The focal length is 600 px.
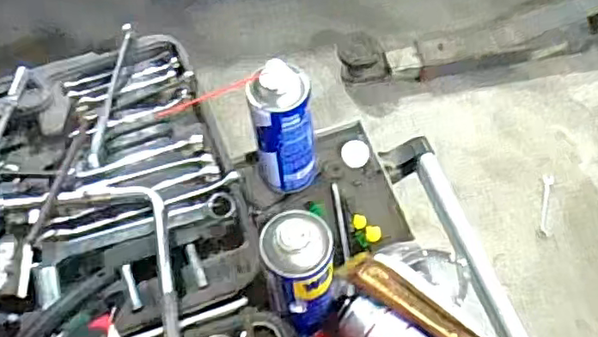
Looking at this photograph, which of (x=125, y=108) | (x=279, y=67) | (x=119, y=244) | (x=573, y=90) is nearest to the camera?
(x=279, y=67)

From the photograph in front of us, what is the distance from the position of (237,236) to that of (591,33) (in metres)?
1.53

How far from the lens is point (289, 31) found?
200.2 cm

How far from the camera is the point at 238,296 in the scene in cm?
64.0

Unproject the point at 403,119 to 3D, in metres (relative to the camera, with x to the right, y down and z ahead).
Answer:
(0.302, -0.143, 1.749)

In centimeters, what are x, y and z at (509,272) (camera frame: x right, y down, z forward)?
(55.4, 27.5, 159.4)

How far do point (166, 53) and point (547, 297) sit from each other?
120.7 centimetres

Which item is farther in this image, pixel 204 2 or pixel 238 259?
pixel 204 2

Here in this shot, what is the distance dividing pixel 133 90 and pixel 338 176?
27.6 centimetres

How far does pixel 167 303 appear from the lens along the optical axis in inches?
23.80

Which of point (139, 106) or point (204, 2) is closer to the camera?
point (139, 106)

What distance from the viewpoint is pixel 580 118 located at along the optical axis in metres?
1.83

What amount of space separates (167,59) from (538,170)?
121.2cm

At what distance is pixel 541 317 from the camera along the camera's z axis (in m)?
1.53

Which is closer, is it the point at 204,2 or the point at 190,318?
the point at 190,318

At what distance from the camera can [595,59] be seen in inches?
70.96

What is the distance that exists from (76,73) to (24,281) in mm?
265

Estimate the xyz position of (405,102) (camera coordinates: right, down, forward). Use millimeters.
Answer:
(309, -190, 1748)

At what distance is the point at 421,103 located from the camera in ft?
5.69

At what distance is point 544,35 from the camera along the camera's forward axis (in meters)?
1.83

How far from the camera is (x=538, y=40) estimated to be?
1.84m

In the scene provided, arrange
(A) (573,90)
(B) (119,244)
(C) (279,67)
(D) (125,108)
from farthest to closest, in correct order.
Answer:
(A) (573,90) → (D) (125,108) → (B) (119,244) → (C) (279,67)

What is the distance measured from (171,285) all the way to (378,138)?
47.56 inches
